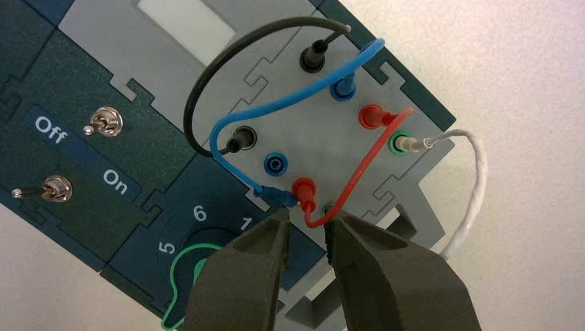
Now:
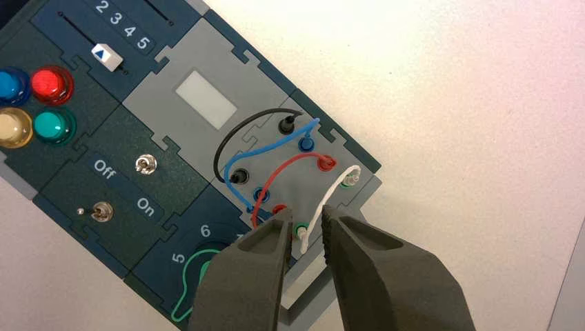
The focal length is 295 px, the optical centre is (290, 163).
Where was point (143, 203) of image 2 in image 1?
[111, 176]
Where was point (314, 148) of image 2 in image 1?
[356, 94]
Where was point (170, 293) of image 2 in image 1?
[161, 289]
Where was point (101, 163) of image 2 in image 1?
[44, 120]
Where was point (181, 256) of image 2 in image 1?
[170, 246]
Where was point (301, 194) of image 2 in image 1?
[333, 162]
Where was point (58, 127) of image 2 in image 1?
out of view
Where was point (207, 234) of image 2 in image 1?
[202, 217]
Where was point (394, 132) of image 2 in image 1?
[460, 67]
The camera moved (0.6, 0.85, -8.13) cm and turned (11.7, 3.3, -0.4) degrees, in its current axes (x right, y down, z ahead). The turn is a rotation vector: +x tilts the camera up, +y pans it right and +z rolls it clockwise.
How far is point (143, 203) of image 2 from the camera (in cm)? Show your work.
Match in image 1: (111, 176)
Lens distortion: small
Without the rotation = (111, 176) rotated by (-11.7, -3.3, 0.4) degrees = (80, 238)
Disparity in x = 80 - 143 = -63 px
Pixels from centre = 80 - 290 = -210 px
Depth = (focal length × move right - pixels from centre × move ahead) / disparity = (295 × 0.6 - (-210) × (-8.13)) / (-63) = (177 - 1707.3) / (-63) = -1530.3 / (-63) = 24.3 cm
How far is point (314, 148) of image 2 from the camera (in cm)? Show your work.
Match in image 1: (356, 94)
Lens distortion: small
Without the rotation = (356, 94) rotated by (-11.7, -3.3, 0.4) degrees = (337, 156)
Disparity in x = 337 - 314 = 23 px
Pixels from centre = 337 - 290 = 47 px
Depth = (focal length × move right - pixels from centre × move ahead) / disparity = (295 × 0.6 - 47 × (-8.13)) / 23 = (177 - (-382.11)) / 23 = 559.11 / 23 = 24.3 cm
